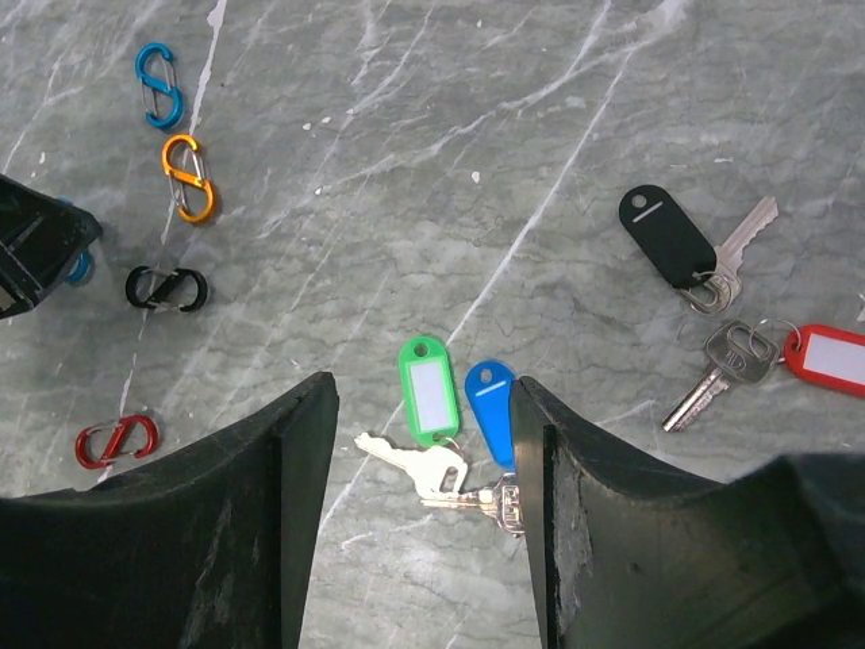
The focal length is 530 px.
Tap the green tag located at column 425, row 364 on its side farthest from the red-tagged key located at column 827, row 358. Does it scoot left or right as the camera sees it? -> right
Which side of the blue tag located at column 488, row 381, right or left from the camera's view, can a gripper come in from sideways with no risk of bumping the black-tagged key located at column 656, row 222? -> left
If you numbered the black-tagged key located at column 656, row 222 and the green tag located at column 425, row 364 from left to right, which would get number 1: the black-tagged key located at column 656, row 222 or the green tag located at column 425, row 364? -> the green tag
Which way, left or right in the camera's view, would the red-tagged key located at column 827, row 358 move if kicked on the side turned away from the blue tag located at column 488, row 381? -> left
